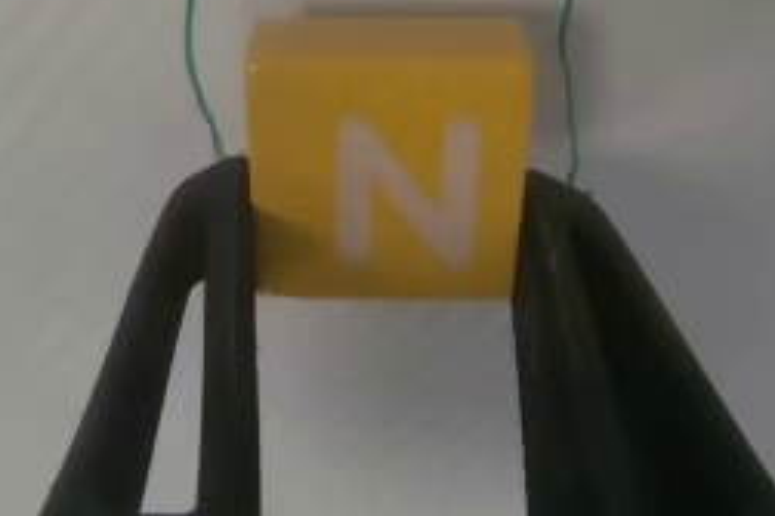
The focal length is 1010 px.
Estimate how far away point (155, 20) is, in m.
0.12
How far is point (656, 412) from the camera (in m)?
0.09
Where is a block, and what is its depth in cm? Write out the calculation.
Position in the image: (387, 97)
Opposite edges: (251, 159), (526, 159)
Size in pixels = 526 - 251 = 275 px
True size ≈ 3.1 cm
Distance = focal length * true size / size in pixels = 1010 * 3.1 / 275 = 11.4 cm
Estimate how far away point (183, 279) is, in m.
0.11
